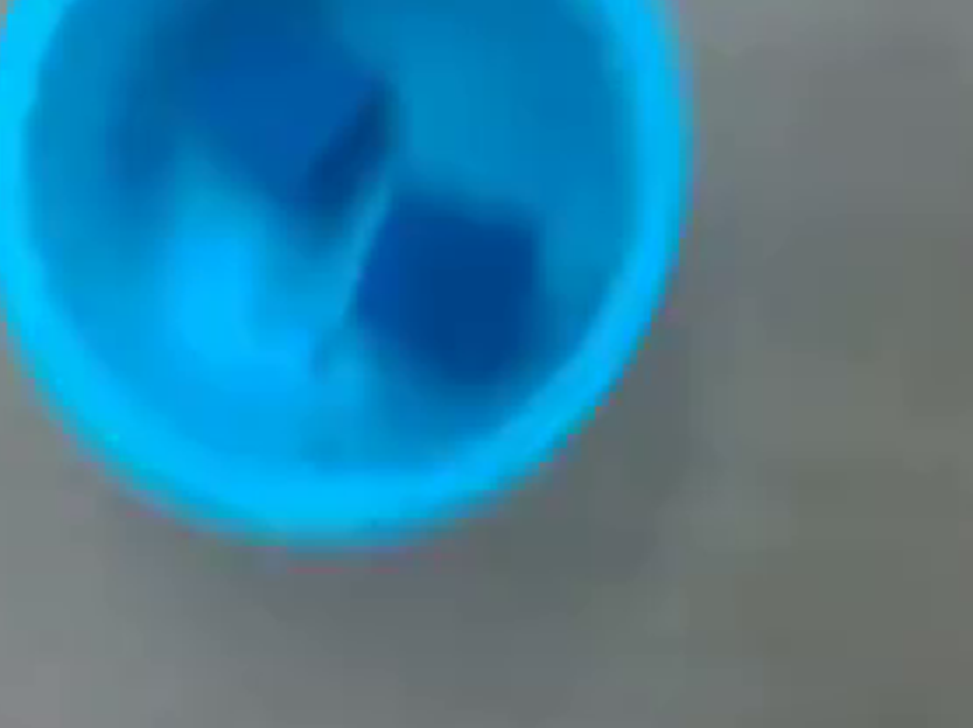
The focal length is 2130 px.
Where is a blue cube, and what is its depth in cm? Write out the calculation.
Location: (449, 281)
Endpoints: (367, 265), (533, 309)
Size in pixels = sqrt((533 - 367)^2 + (309 - 265)^2) = 172 px
Physical size: about 2.9 cm
Distance from the camera = focal length * physical size / size in pixels = 2130 * 2.9 / 172 = 35.9 cm
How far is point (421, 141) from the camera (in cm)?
36.6
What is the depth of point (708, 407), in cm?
37.5
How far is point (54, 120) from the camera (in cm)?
31.2
